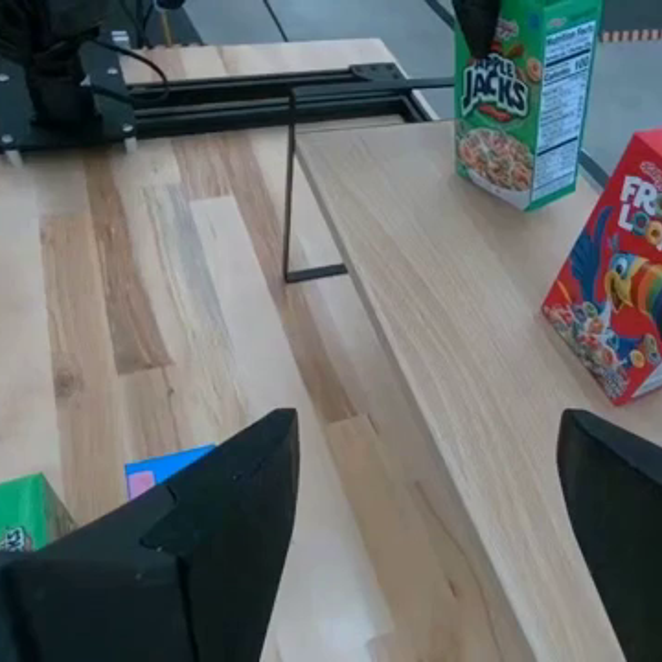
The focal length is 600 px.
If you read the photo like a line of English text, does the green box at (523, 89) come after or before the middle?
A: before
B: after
B
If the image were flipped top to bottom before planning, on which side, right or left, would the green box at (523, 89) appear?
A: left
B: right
B
